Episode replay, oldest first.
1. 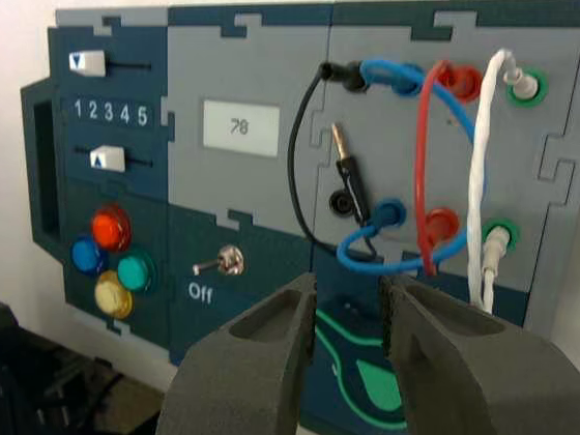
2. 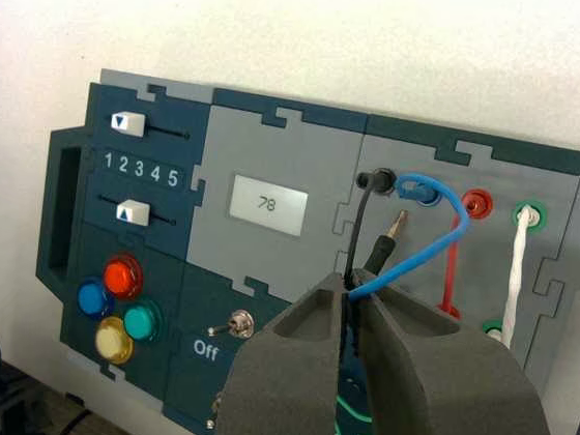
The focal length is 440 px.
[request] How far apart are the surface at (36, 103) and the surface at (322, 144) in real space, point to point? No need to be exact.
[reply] 0.39 m.
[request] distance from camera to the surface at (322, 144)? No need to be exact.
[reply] 0.23 m.
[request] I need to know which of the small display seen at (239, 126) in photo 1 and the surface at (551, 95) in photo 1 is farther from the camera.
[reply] The small display seen at (239, 126) in photo 1.
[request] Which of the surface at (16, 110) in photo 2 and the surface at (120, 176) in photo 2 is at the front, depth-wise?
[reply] The surface at (120, 176) in photo 2.
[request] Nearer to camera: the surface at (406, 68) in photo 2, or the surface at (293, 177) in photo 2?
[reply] The surface at (293, 177) in photo 2.
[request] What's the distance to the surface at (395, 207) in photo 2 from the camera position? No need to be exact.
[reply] 0.22 m.
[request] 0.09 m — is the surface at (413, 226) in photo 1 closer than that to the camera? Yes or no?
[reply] No.
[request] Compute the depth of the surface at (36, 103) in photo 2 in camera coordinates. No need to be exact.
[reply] 0.48 m.
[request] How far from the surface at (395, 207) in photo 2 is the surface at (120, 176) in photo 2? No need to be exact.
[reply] 0.19 m.
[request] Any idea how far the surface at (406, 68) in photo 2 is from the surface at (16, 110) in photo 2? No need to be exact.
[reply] 0.43 m.
